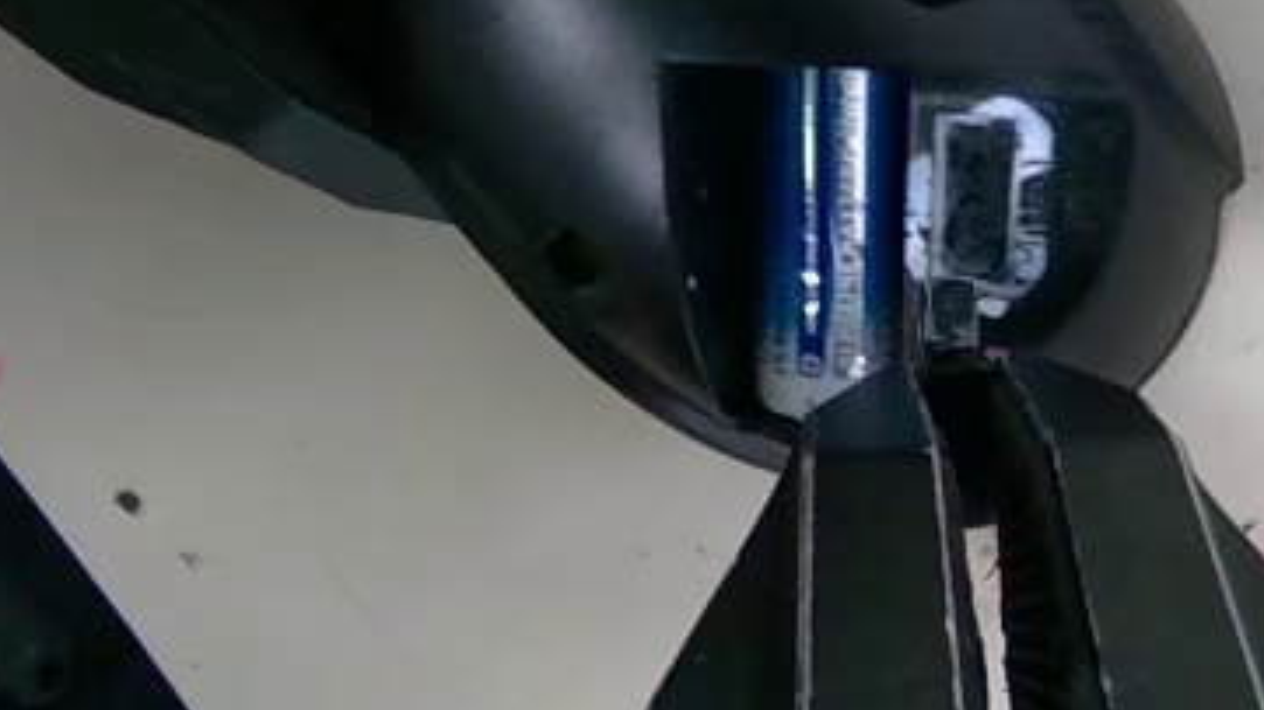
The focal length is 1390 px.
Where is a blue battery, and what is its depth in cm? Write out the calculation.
Pixel: (838, 120)
Endpoints: (767, 242), (900, 247)
Apparent size = sqrt((900 - 767)^2 + (247 - 242)^2) = 133 px
True size ≈ 1.2 cm
Distance = focal length * true size / apparent size = 1390 * 1.2 / 133 = 12.5 cm
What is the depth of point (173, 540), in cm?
17.9
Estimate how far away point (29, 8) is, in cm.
12.0
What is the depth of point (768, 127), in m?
0.118
